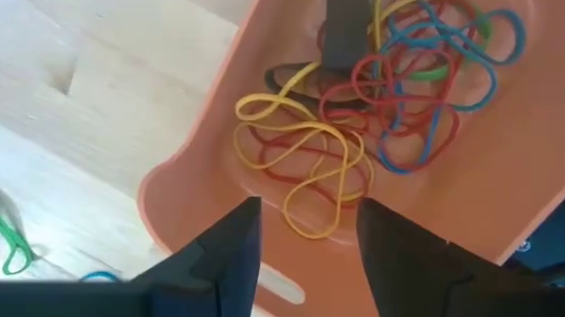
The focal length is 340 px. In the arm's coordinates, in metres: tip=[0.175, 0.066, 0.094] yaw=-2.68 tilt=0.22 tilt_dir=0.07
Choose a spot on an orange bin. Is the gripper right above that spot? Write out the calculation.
Orange bin: pixel (258, 168)
Where the gripper would land: (332, 141)
Offset right in the image ≈ -0.046 m
Offset up in the image ≈ -0.021 m
Image right, in the arm's axes = (cos(yaw), sin(yaw)) = (cos(-2.68), sin(-2.68)) = (-0.895, -0.445)
Image up, in the arm's axes = (-sin(yaw), cos(yaw)) = (0.445, -0.895)
Move = offset right × image right + offset up × image up = -0.046 × (-0.895, -0.445) + (-0.021) × (0.445, -0.895) = (0.032, 0.039) m
Goal = tip + move = (0.175, 0.066) + (0.032, 0.039) = (0.207, 0.105) m
Distance to move = √(0.032² + 0.039²) = 0.050 m
Lined up (within 0.02 m)? 0.050 ≥ 0.02, so no
